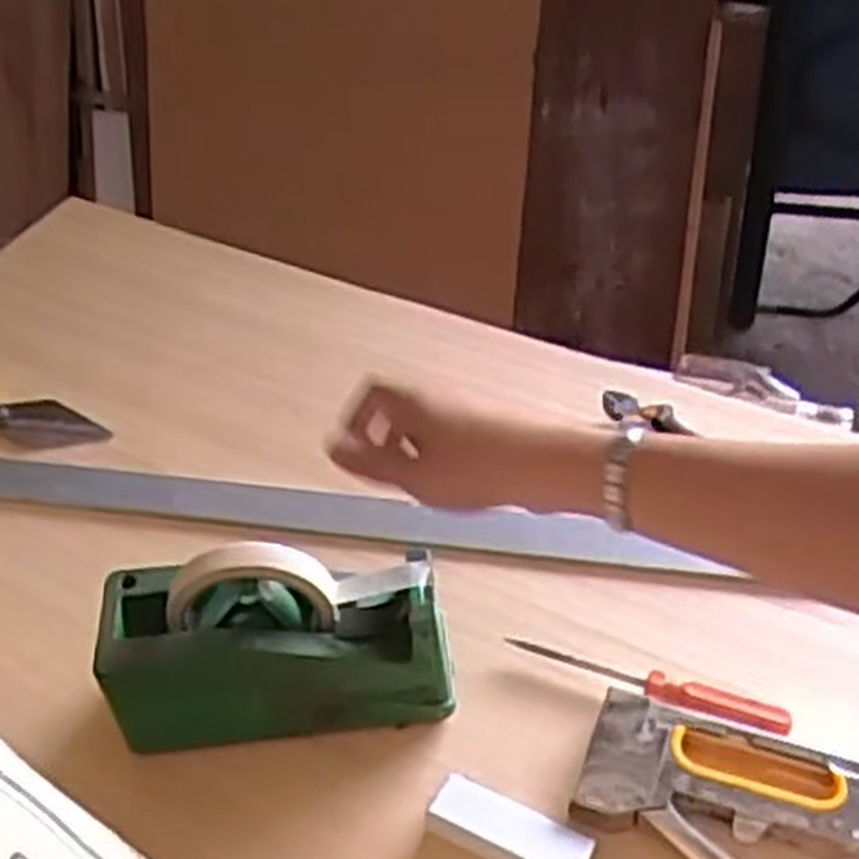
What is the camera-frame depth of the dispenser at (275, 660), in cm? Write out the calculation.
Opposite edges: (93, 660), (444, 621)
Physical size across the view ≈ 21.1 cm
Size in pixels = sqrt((444 - 93)^2 + (660 - 621)^2) = 353 px
Focal length ≈ 1110 px
Depth = focal length * physical size / size in pixels = 1110 * 21.1 / 353 = 66.3 cm
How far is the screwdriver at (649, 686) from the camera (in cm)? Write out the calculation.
Opposite edges: (504, 641), (793, 724)
Physical size across the view ≈ 18.3 cm
Size in pixels = sqrt((793 - 504)^2 + (724 - 641)^2) = 301 px
Depth = focal length * physical size / size in pixels = 1110 * 18.3 / 301 = 67.5 cm
